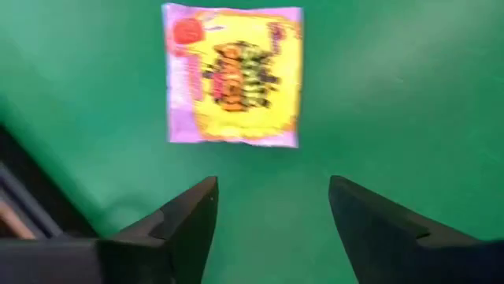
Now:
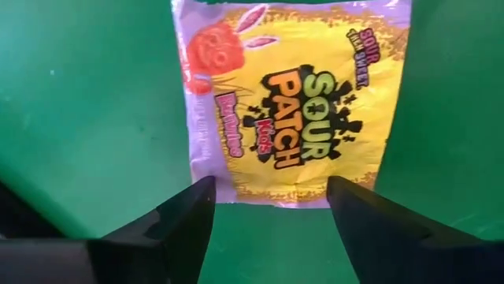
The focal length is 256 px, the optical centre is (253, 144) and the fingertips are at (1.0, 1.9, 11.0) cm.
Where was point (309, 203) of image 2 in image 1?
[255, 141]
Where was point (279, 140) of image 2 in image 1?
[227, 88]
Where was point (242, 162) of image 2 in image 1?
[203, 105]
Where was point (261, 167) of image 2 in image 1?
[216, 110]
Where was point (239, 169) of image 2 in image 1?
[201, 111]
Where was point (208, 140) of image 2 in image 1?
[181, 87]
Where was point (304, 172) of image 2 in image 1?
[247, 117]
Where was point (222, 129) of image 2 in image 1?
[190, 79]
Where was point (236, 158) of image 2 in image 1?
[199, 101]
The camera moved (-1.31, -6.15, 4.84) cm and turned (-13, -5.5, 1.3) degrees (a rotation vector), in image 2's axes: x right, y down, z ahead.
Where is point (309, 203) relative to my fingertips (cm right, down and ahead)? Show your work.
In image 1: (255, 141)
Lens distortion: small
Without the rotation = (255, 141) rotated by (13, 5.5, -1.3) degrees = (279, 81)
Disparity in y = 81 - 203 = -122 px
Pixels from centre = 81 - 144 = -63 px
Depth = (focal length * move down - pixels from centre * move ahead) / disparity = (256 * (-6.15) - (-63) * 4.84) / (-122) = (-1574.4 - (-304.92)) / (-122) = -1269.48 / (-122) = 10.4 cm
Right of the camera = (x - centre x) * depth / focal length = (309 - 253) * 10.4 / 256 = 2.3 cm
Down from the camera = (y - centre y) * depth / focal length = (203 - 144) * 10.4 / 256 = 2.4 cm
Offset = (right, down, depth) - fingertips = (2.3, 2.4, 10.4) - (1.0, 1.9, 11.0) = (1.3, 0.5, -0.6) cm
Between the fingers? yes
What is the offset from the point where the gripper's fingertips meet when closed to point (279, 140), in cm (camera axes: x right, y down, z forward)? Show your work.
In image 1: (227, 88)
Lens distortion: small
Without the rotation = (227, 88) rotated by (13, 5.5, -1.3) degrees = (249, 24)
Disparity in y = 24 - 140 = -116 px
Pixels from centre = 24 - 144 = -120 px
Depth = (focal length * move down - pixels from centre * move ahead) / disparity = (256 * (-6.15) - (-120) * 4.84) / (-116) = (-1574.4 - (-580.8)) / (-116) = -993.6 / (-116) = 8.6 cm
Right of the camera = (x - centre x) * depth / focal length = (279 - 253) * 8.6 / 256 = 0.9 cm
Down from the camera = (y - centre y) * depth / focal length = (140 - 144) * 8.6 / 256 = -0.1 cm
Offset = (right, down, depth) - fingertips = (0.9, -0.1, 8.6) - (1.0, 1.9, 11.0) = (-0.1, -2.0, -2.4) cm
Between the fingers? no
